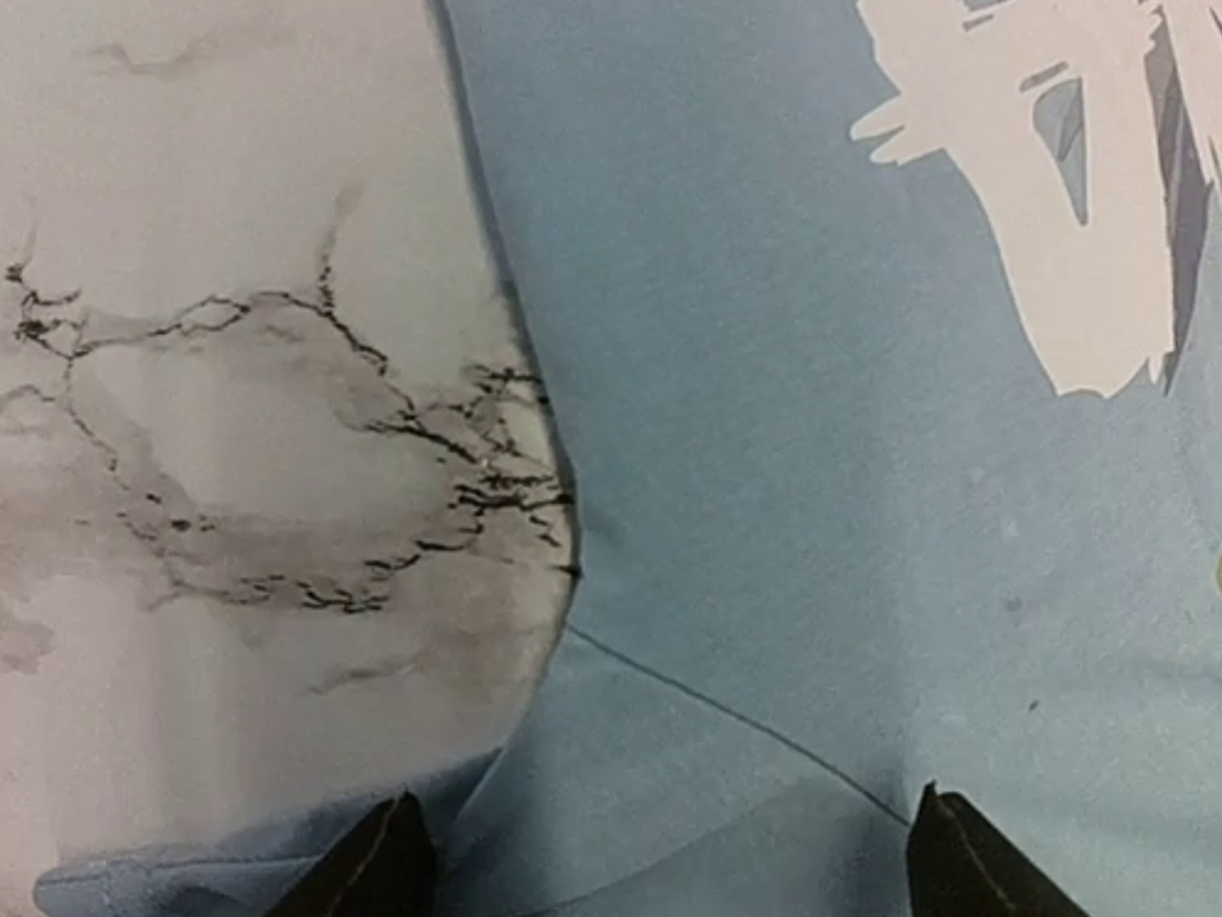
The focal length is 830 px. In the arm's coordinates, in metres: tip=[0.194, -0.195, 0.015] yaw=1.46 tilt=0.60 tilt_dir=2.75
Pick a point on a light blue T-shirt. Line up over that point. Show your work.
Light blue T-shirt: at (955, 163)
Where the gripper would land: (666, 839)
Gap right in the image ≈ 0.050 m
Gap up in the image ≈ 0.095 m
Image right, in the arm's axes = (cos(yaw), sin(yaw)) = (cos(1.46), sin(1.46)) = (0.111, 0.994)
Image up, in the arm's axes = (-sin(yaw), cos(yaw)) = (-0.994, 0.111)
Move = gap right × image right + gap up × image up = 0.050 × (0.111, 0.994) + 0.095 × (-0.994, 0.111) = (-0.089, 0.060) m
Target = tip + move = (0.194, -0.195) + (-0.089, 0.060) = (0.105, -0.135) m
Distance to move = √((-0.089)² + 0.060²) = 0.107 m
Already lined up (within 0.02 m)? 0.107 ≥ 0.02, so no
